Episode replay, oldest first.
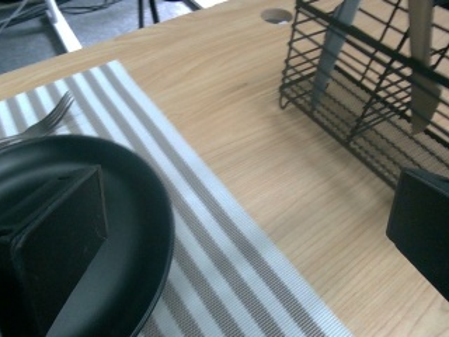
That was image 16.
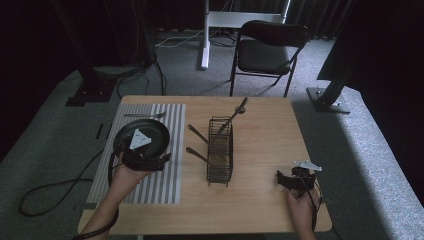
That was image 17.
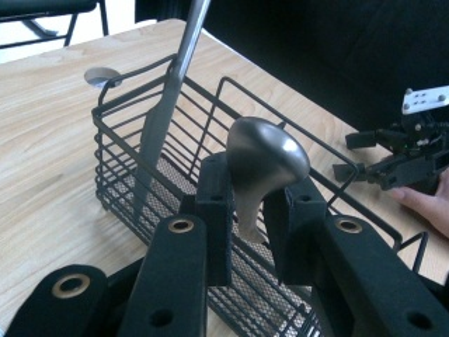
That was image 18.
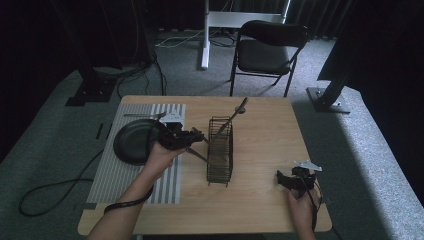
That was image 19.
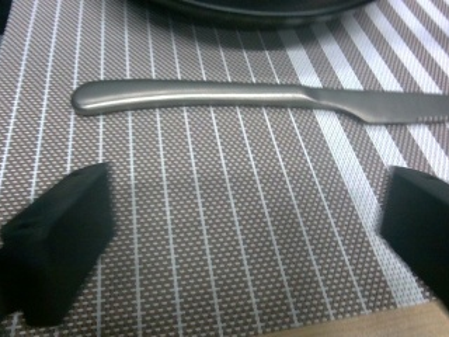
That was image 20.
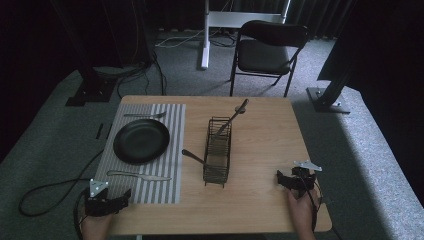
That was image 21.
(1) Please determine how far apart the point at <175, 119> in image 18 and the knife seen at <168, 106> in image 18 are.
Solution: 17.2 centimeters
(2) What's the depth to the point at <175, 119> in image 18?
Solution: 40.0 centimeters
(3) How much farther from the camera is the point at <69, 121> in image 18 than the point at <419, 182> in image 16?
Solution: 26.9 centimeters
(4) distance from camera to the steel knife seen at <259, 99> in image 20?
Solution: 15.0 centimeters
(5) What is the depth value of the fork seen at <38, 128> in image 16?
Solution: 31.5 centimeters
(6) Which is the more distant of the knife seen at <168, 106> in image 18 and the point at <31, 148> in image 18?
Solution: the point at <31, 148> in image 18
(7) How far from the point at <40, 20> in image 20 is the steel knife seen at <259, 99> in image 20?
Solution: 13.5 centimeters
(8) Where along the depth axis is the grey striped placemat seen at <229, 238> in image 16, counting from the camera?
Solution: 25.0 centimeters
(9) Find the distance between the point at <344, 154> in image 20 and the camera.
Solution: 14.2 centimeters
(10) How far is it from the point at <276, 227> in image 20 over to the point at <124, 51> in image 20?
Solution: 12.3 centimeters
